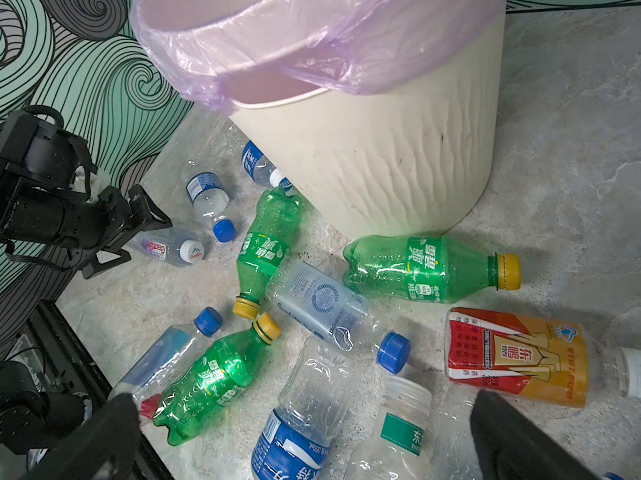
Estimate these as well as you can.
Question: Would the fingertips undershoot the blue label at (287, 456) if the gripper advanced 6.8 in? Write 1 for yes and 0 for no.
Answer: 0

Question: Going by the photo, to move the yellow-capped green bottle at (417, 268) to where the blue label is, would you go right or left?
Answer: left

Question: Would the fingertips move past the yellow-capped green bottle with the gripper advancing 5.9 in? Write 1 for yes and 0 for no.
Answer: 0

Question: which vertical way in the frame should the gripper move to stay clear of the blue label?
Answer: up

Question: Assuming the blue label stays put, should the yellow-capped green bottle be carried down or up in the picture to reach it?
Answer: down

